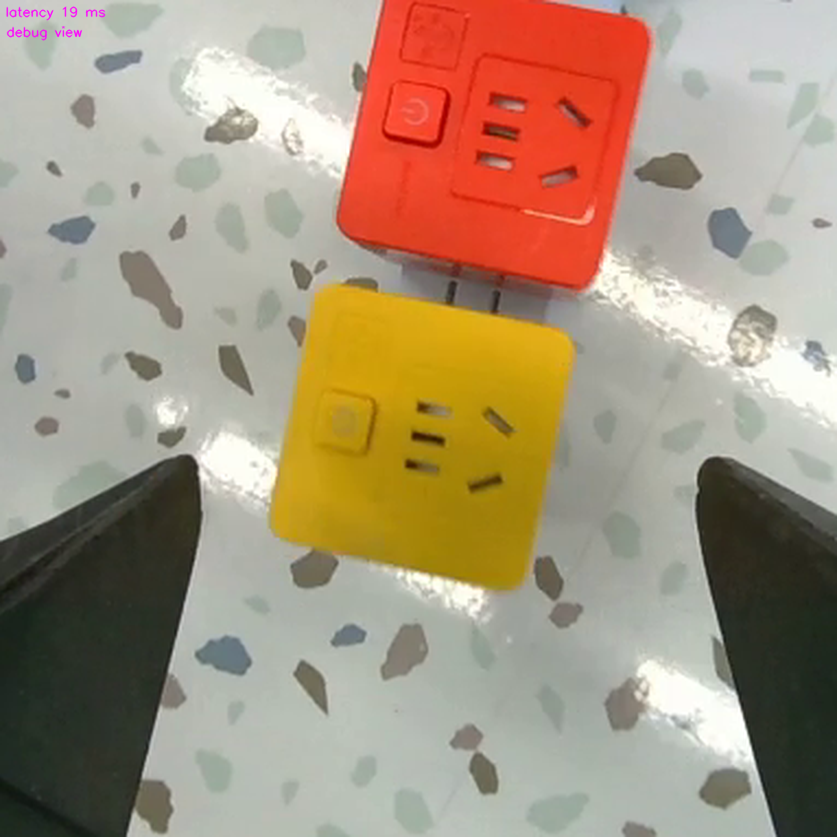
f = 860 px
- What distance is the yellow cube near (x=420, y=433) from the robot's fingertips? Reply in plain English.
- The fingertips are 4.0 centimetres from the yellow cube near (x=420, y=433).
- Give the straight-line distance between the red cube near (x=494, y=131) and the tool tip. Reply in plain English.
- 8.2 centimetres.
